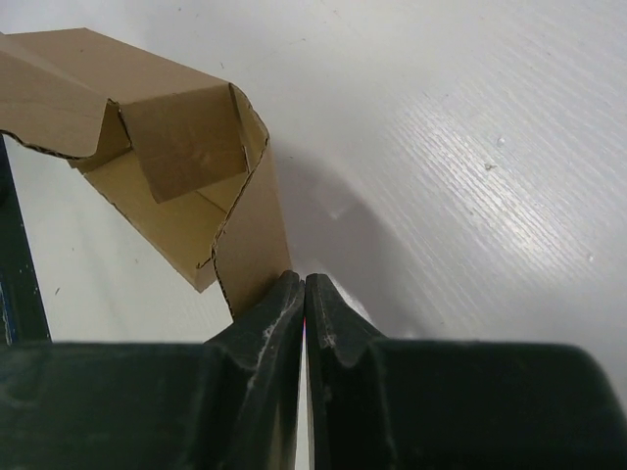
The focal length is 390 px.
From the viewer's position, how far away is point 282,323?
0.091 metres

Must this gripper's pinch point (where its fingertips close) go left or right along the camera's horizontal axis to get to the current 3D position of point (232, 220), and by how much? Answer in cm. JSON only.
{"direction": "left", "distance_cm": 2.1}

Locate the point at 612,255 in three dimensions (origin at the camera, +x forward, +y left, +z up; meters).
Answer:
(0.155, -0.123, -0.009)

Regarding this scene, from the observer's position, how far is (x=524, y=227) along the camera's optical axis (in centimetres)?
17.2

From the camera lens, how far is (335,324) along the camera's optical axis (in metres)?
0.091

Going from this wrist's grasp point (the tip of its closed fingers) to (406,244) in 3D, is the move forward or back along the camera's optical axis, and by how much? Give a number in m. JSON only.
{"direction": "forward", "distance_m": 0.051}

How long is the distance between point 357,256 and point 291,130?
0.312 ft

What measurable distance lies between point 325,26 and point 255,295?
0.198 metres

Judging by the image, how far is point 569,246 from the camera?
16.2cm

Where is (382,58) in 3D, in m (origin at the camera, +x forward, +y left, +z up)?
(0.222, -0.042, 0.101)

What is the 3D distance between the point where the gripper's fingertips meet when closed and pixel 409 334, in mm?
75

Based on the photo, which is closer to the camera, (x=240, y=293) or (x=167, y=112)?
(x=240, y=293)

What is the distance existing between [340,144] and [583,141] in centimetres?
12.0

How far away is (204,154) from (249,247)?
58mm

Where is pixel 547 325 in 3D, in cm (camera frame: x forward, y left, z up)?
(16.3, -10.1, -4.0)

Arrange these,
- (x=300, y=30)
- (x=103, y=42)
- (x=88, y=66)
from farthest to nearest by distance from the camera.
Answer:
(x=300, y=30) > (x=103, y=42) > (x=88, y=66)

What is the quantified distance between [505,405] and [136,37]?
0.429 metres

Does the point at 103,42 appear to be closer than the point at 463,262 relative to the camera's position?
No

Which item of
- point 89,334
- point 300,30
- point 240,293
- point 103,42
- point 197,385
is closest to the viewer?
point 197,385

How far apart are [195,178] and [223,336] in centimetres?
9.4

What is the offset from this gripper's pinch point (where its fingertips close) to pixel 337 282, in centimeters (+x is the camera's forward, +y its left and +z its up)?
(6.8, -1.7, -1.0)

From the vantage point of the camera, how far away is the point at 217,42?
302 mm

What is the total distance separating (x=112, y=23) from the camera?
0.393 metres

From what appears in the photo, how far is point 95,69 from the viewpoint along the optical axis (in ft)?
0.556

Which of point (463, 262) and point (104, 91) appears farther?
point (463, 262)

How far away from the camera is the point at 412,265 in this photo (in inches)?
7.74

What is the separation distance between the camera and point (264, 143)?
0.464ft
